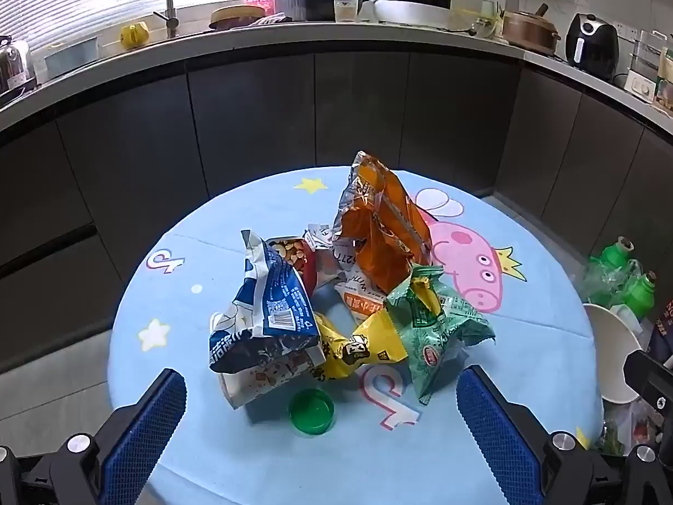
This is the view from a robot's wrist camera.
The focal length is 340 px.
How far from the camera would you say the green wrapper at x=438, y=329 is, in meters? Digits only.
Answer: 0.26
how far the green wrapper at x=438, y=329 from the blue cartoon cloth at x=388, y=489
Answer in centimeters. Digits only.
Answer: 13
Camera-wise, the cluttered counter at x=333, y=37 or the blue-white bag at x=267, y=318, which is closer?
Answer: blue-white bag
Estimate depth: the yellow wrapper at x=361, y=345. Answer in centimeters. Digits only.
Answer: 26
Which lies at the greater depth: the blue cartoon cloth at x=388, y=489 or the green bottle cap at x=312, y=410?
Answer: green bottle cap
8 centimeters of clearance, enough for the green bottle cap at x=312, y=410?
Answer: Yes.
